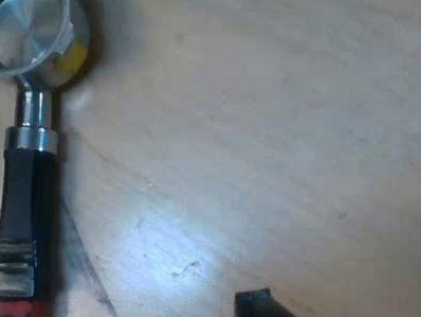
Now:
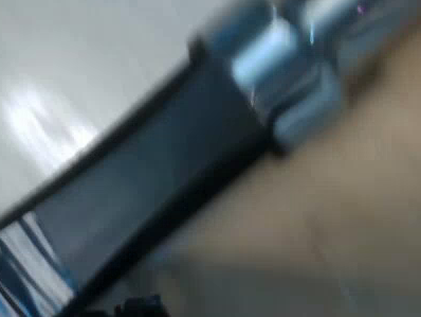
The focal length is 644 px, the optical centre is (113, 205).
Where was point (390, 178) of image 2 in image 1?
out of view
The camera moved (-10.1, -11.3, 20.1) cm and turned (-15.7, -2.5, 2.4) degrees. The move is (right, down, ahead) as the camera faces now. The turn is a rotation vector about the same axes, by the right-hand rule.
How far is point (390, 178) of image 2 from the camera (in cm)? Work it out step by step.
In image 1: out of view, so can't triangulate
Depth ≈ 11.9 cm
